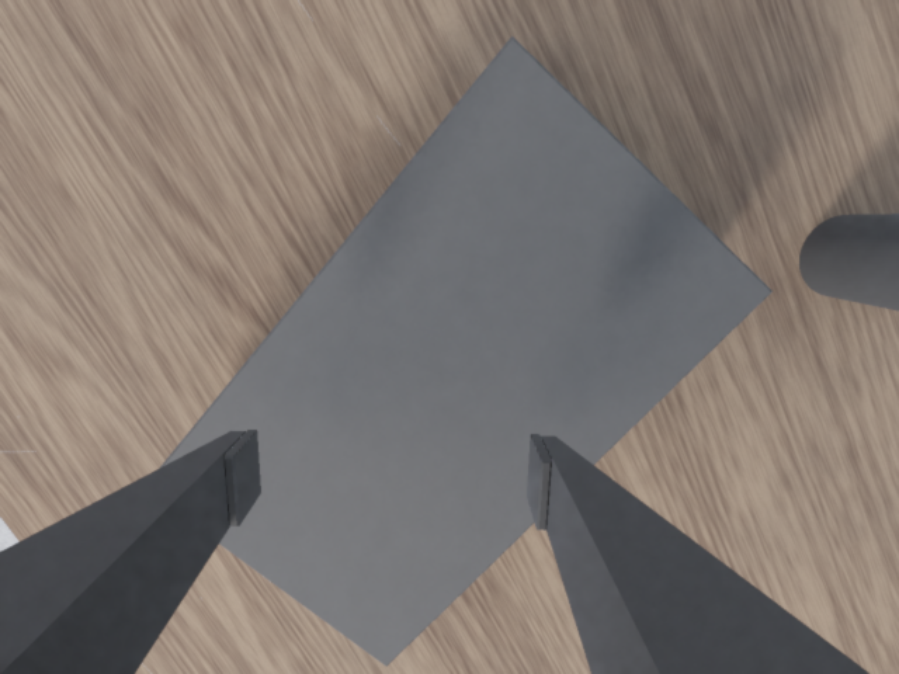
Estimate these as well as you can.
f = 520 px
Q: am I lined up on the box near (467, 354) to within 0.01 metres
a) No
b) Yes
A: a) No
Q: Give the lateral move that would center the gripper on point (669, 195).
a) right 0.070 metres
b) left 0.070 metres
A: a) right 0.070 metres
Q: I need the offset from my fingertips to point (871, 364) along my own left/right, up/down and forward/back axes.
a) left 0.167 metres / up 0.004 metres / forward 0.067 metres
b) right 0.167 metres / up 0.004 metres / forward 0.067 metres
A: b) right 0.167 metres / up 0.004 metres / forward 0.067 metres
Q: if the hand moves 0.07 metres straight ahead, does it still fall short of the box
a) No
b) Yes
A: a) No
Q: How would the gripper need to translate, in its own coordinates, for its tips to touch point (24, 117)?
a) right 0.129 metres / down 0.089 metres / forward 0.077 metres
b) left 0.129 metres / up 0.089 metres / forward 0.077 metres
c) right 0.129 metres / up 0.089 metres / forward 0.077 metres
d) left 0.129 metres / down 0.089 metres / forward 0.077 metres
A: b) left 0.129 metres / up 0.089 metres / forward 0.077 metres
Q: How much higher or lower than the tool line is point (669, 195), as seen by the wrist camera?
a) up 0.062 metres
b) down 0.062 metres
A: a) up 0.062 metres
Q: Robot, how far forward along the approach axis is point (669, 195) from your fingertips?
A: 0.025 metres
